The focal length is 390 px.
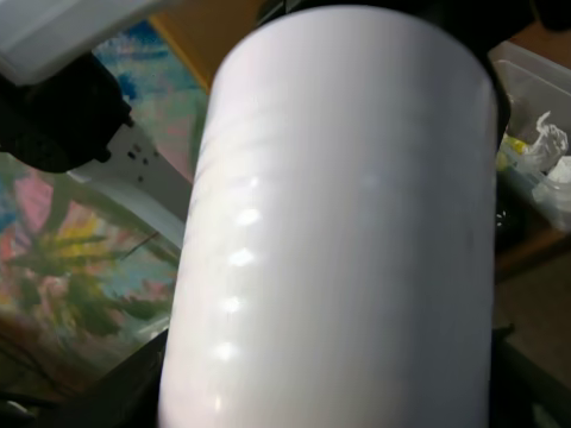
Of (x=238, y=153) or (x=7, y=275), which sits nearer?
(x=238, y=153)

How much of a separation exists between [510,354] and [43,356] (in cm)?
189.5

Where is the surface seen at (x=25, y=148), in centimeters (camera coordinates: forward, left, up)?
(31.6, 20.2, 5.2)

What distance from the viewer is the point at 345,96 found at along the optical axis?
6.2cm

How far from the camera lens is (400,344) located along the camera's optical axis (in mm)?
54

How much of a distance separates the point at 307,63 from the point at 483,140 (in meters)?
0.04

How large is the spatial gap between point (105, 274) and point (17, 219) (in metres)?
0.31

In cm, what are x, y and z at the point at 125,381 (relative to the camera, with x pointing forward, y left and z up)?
(6.8, 2.7, -2.8)

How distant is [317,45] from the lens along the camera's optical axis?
66mm

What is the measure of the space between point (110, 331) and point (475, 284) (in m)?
1.69

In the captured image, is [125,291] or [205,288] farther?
[125,291]

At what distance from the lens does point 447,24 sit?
112 mm

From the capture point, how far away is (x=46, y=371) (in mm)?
1655

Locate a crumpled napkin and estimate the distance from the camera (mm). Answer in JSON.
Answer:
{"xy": [552, 150], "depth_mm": 476}

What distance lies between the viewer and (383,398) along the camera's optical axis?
0.05 metres

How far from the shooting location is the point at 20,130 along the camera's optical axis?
0.30 m

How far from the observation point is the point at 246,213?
0.207 ft

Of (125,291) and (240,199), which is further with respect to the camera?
(125,291)
